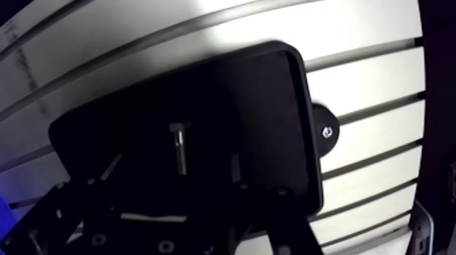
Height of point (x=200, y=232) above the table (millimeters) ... 111
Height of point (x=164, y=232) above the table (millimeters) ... 113
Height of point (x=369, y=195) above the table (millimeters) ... 0
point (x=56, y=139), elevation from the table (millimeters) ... 16
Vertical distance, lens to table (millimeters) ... 179
